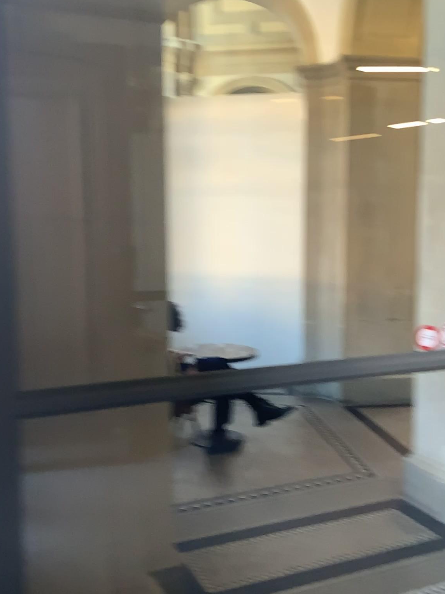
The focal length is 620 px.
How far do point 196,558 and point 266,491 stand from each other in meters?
0.92

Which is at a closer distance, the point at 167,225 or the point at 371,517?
the point at 167,225

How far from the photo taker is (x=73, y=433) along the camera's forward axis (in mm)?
2126

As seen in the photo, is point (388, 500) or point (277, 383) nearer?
point (277, 383)

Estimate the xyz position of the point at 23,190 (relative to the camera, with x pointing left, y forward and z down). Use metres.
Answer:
(0.62, 1.93, -0.33)

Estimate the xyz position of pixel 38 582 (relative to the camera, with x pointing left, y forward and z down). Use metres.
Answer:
(0.61, 2.05, 0.95)

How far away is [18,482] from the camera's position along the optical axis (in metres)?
1.81

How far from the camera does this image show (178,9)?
8.27ft

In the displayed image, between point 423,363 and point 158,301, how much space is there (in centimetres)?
107

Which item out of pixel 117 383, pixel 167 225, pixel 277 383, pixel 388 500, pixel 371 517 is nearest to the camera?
pixel 117 383

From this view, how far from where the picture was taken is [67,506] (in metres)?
2.11

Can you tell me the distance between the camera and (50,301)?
201 centimetres

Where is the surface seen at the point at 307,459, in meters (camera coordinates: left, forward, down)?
(-0.61, 4.49, 1.17)

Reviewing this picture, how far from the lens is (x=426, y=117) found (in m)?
3.60

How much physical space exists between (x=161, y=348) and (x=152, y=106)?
3.19 feet

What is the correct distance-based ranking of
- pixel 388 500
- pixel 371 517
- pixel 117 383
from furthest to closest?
pixel 388 500, pixel 371 517, pixel 117 383

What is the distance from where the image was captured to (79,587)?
7.13 feet

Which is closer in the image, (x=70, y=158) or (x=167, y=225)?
(x=70, y=158)

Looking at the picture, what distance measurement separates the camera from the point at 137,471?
97.4 inches

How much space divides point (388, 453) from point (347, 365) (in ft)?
8.52

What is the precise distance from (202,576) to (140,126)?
2090 millimetres

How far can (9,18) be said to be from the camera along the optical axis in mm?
1855

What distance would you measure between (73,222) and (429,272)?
237 cm
